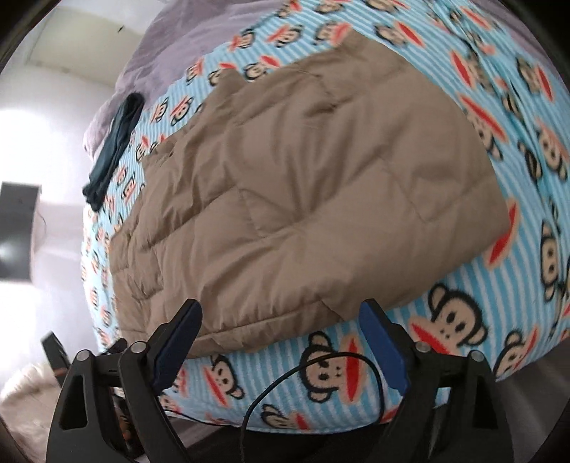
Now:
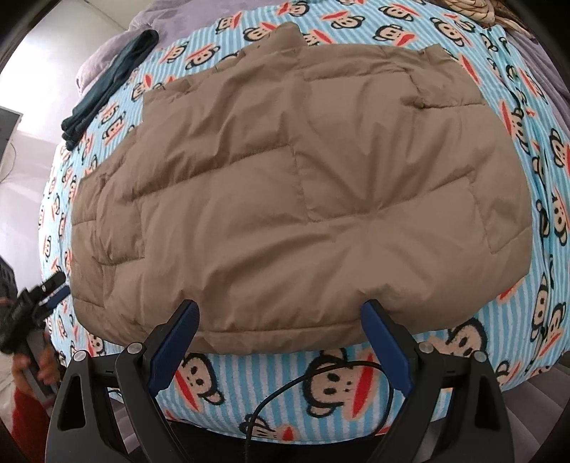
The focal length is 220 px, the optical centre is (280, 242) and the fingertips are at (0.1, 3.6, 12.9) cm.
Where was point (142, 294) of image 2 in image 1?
[167, 313]
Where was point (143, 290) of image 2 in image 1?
[166, 311]
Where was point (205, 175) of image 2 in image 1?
[190, 221]
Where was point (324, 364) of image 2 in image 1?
[315, 353]
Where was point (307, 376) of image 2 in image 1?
[302, 365]
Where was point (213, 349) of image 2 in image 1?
[221, 347]
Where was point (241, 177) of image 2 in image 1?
[211, 217]
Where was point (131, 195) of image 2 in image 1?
[147, 245]
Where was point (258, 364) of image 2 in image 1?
[264, 358]
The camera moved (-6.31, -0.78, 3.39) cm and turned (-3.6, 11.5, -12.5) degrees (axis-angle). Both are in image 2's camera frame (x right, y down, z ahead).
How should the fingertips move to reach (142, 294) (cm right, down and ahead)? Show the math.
Same point in image 1: (167, 313)
Lens distortion: too large to triangulate
Depth ≈ 13.8 cm
Right of the camera ≈ -10.3 cm
Down from the camera ≈ 3.9 cm
Offset = (right, down, depth) − fingertips = (-10.3, 3.9, 13.8) − (0.1, 3.6, 12.9) = (-10.4, 0.3, 0.9) cm
Between the fingers? no
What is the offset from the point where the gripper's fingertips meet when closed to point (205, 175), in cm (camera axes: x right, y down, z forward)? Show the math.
Same point in image 1: (190, 221)
Lens distortion: small
With the camera's turn undone = (190, 221) rotated by (3.6, -11.5, 12.5) degrees = (141, 177)
Disparity in x = 141 − 205 = -64 px
Pixels from centre = 141 − 280 = -139 px
Depth = (focal length × move right − pixels from centre × move ahead) / disparity = (220 × (-6.31) − (-139) × 3.39) / (-64) = (-1388.2 − (-471.21)) / (-64) = -916.99 / (-64) = 14.3 cm
Right of the camera ≈ -5.3 cm
Down from the camera ≈ -4.7 cm
Offset = (right, down, depth) − fingertips = (-5.3, -4.7, 14.3) − (0.1, 3.6, 12.9) = (-5.4, -8.3, 1.4) cm
Between the fingers? no
